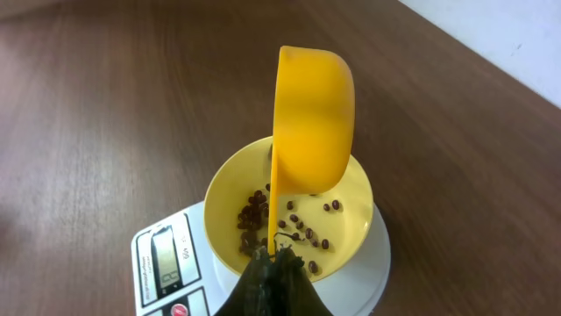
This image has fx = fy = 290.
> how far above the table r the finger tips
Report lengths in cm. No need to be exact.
17
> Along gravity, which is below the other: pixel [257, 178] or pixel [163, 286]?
pixel [163, 286]
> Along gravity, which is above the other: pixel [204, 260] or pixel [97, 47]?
pixel [204, 260]
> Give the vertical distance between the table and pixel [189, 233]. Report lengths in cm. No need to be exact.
2
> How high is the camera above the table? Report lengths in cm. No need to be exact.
26
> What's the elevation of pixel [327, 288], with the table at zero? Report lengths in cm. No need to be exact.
4
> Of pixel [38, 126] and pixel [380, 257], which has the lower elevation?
pixel [38, 126]
